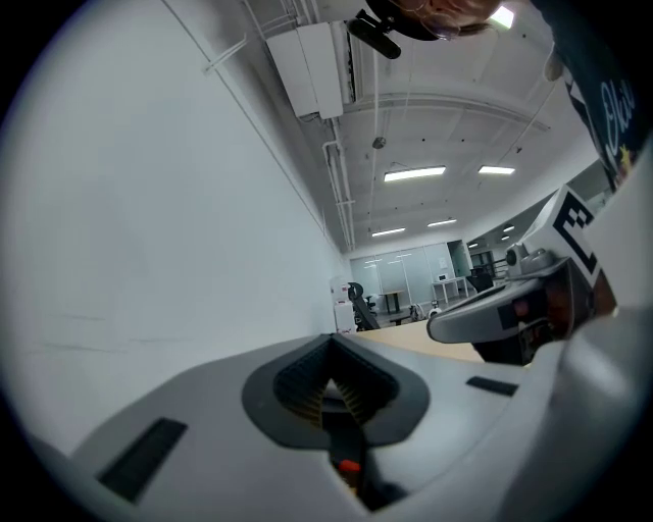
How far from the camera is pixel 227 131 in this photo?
0.504 m

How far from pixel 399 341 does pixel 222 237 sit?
0.914 m

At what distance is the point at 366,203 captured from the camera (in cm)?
427.3

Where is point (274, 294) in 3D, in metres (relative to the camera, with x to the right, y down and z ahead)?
(-0.276, 0.176, 0.775)

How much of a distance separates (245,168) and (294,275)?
0.731 metres

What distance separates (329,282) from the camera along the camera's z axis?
7.474ft

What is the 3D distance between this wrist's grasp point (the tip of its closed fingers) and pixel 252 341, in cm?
57.6

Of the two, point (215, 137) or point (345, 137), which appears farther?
point (345, 137)

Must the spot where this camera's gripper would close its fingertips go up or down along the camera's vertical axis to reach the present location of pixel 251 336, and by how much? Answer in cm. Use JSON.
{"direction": "down", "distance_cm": 24.4}

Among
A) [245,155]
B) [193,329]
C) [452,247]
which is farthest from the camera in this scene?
[452,247]

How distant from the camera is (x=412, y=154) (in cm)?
252.9

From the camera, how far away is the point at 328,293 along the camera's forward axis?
2066 mm

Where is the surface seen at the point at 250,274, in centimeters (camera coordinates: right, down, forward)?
(-32.6, 6.0, 61.2)

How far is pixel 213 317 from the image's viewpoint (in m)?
0.391

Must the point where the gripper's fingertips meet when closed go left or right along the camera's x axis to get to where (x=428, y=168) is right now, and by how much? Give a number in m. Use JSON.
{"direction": "right", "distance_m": 1.609}

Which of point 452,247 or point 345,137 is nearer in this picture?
point 345,137

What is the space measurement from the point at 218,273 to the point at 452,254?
6.444 m

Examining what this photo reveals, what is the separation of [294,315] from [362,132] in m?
2.785

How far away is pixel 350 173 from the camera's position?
3.026 m

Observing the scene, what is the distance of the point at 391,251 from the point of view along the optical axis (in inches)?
196.76

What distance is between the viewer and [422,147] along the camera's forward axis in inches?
91.75

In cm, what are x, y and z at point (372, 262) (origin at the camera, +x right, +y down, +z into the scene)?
(154.1, 6.2, 510.3)

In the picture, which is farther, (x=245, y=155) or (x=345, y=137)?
(x=345, y=137)

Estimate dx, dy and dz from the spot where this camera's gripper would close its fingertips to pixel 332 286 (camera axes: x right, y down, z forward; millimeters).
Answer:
(62, 348, 2203)

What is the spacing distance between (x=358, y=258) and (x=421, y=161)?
3417 mm

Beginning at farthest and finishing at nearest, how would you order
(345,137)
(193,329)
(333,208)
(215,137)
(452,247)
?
(452,247) > (333,208) > (345,137) > (215,137) > (193,329)

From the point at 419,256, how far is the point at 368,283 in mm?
1981
